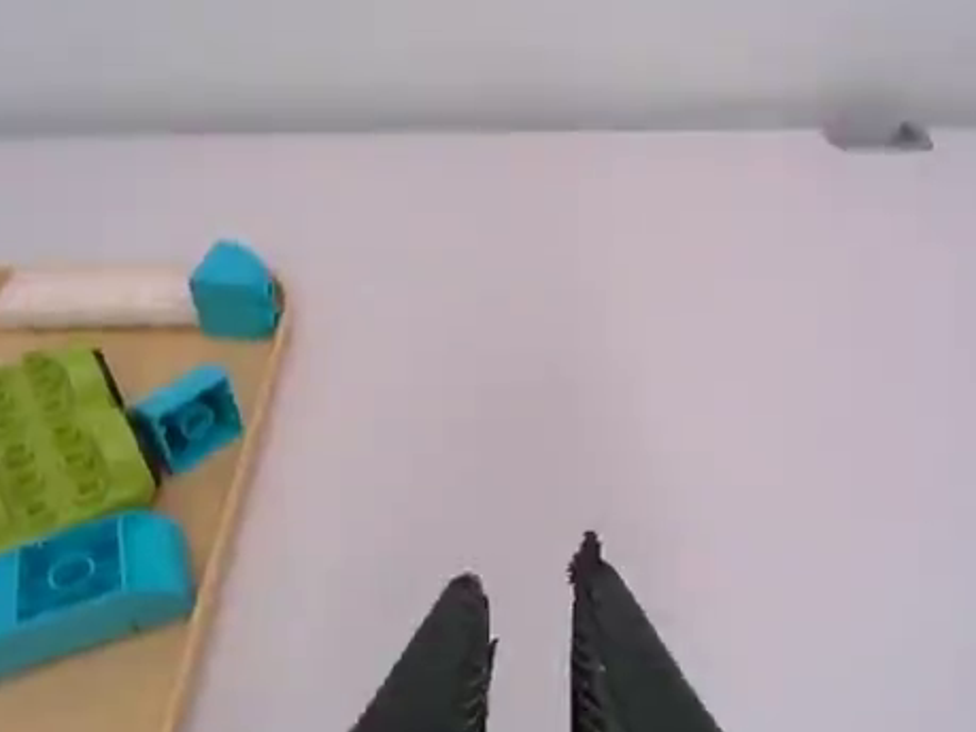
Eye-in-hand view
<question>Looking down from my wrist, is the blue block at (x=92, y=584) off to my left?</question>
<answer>Yes.</answer>
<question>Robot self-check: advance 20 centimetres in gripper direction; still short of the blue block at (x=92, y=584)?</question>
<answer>No.</answer>
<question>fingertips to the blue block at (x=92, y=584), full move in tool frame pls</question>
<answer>Left by 13.4 centimetres, down by 11.4 centimetres, forward by 12.0 centimetres.</answer>
